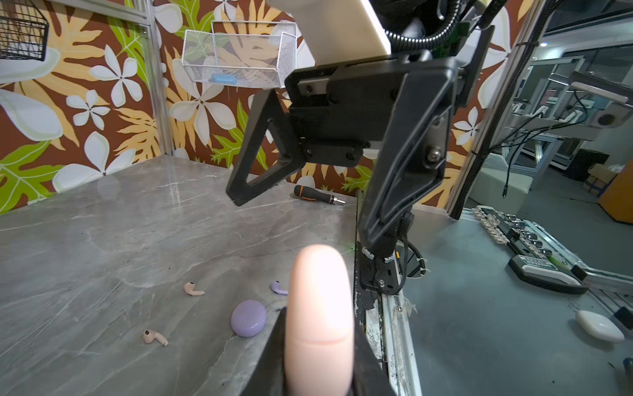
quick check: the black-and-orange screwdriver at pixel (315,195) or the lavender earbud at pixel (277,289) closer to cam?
The lavender earbud.
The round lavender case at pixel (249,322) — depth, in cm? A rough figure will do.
About 31 centimetres.
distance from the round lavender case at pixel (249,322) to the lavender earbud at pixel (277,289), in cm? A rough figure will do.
About 8 centimetres.
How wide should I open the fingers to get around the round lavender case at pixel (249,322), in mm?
About 50 millimetres.
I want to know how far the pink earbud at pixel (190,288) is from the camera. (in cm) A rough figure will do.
About 36 centimetres.
